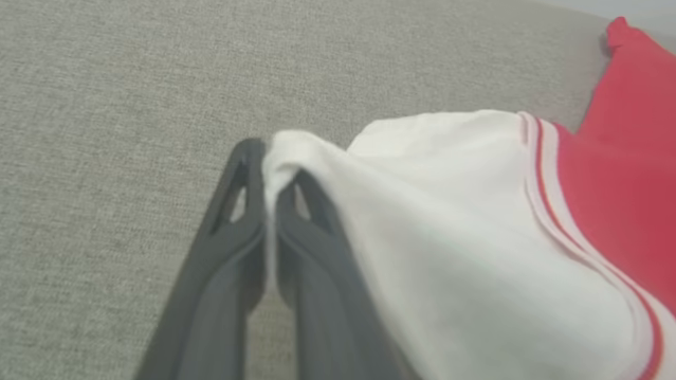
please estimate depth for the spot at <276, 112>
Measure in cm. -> 23.7 cm.
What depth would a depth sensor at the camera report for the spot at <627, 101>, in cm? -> 32.3 cm.
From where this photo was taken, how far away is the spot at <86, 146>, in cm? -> 19.8 cm.
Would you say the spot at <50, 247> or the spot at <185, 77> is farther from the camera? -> The spot at <185, 77>.
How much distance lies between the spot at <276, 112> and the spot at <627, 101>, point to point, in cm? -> 22.3 cm.
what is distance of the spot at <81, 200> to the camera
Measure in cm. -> 18.2 cm.
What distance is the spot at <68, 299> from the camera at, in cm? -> 16.1 cm.
